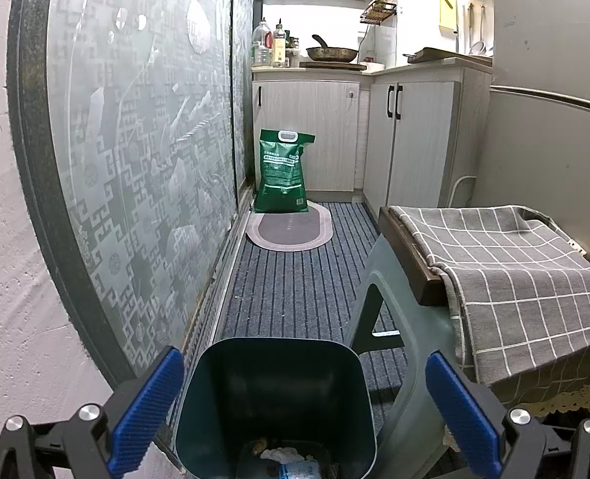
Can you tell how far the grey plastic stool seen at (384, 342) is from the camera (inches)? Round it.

Roughly 23 in.

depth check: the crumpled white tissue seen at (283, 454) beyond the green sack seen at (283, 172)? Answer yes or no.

No.

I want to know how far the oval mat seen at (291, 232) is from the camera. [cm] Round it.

Roughly 133 cm.

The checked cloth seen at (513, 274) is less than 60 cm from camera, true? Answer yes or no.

Yes.

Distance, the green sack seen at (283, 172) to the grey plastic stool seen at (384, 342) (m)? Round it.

Roughly 1.06 m.

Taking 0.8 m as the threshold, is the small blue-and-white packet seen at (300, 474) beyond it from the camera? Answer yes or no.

No.

